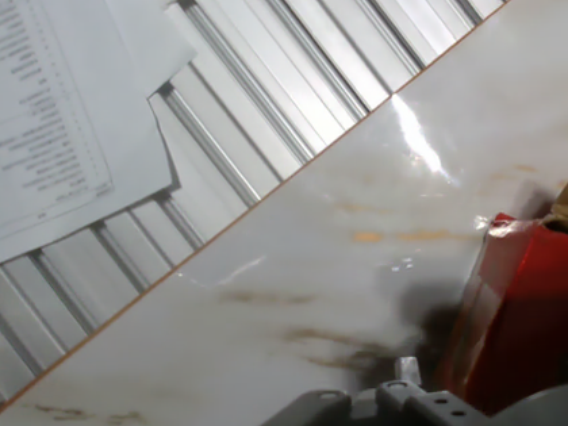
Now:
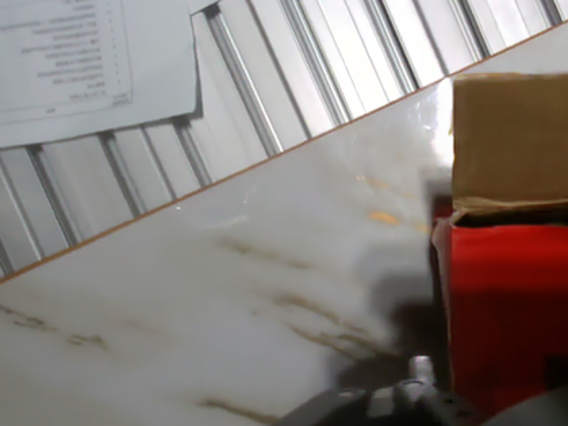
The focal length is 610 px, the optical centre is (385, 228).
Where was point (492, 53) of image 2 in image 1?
[427, 64]
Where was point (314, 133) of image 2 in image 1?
[284, 176]
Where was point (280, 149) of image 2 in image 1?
[258, 198]
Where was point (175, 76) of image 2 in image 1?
[147, 156]
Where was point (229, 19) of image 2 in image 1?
[183, 93]
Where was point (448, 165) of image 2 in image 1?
[414, 176]
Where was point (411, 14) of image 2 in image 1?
[346, 47]
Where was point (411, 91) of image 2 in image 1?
[363, 116]
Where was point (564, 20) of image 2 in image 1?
[484, 18]
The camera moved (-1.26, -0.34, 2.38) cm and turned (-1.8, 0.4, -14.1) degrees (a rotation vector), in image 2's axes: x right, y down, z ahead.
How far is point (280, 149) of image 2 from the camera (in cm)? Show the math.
In image 1: (258, 198)
Lens distortion: small
Corrected for the turn = (258, 198) rotated by (1.8, -0.4, 14.1) degrees = (267, 148)
Disparity in x = 267 - 280 = -13 px
Pixels from centre = 267 - 385 = -118 px
Depth = (focal length * move right - pixels from centre * move ahead) / disparity = (610 * (-1.26) - (-118) * 2.38) / (-13) = (-768.6 - (-280.84)) / (-13) = -487.76 / (-13) = 37.5 cm
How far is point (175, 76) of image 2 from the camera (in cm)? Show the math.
In image 1: (147, 156)
Lens distortion: small
Corrected for the turn = (147, 156) rotated by (1.8, -0.4, 14.1) degrees = (168, 80)
Disparity in x = 168 - 175 = -7 px, too small to triangulate
Estimated depth ≈ 36.3 cm
